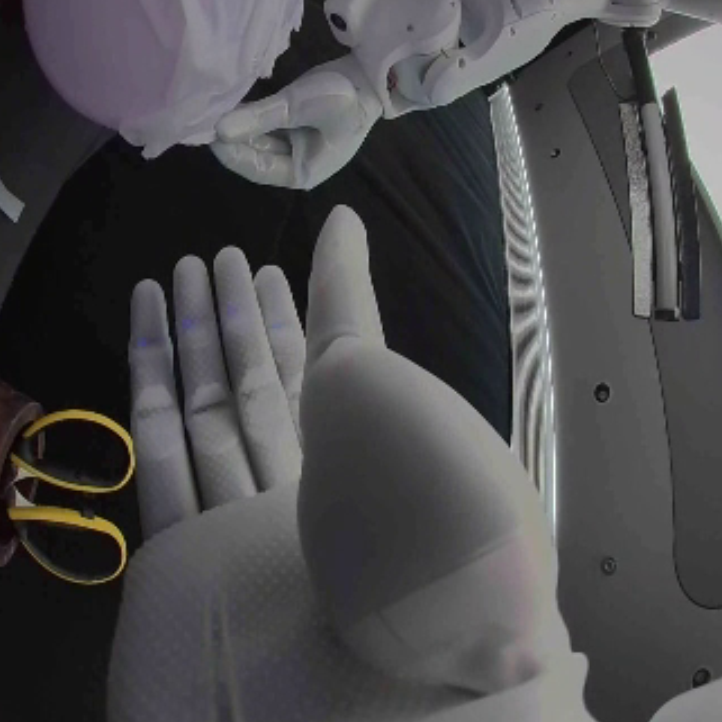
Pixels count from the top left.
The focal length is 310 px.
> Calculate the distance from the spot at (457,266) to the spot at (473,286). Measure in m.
0.12 m
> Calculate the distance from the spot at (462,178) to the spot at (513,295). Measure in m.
0.59 m
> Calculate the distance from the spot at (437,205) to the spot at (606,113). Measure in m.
1.41 m
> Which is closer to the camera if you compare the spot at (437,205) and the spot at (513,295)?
The spot at (437,205)
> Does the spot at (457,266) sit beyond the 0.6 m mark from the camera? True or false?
True
